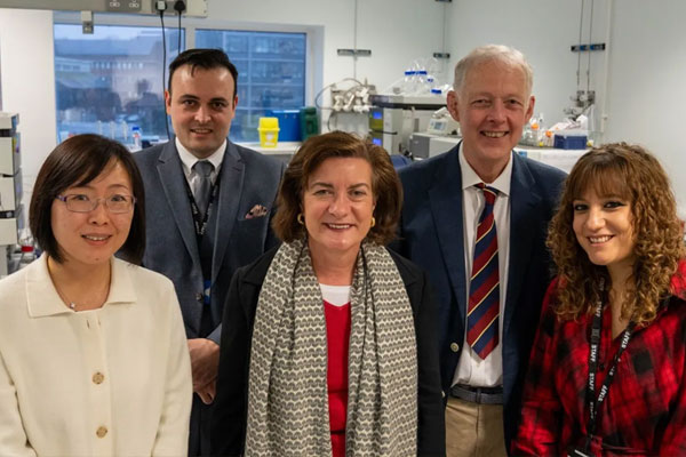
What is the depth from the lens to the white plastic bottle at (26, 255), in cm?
379.1
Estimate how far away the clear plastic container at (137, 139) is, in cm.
560.5
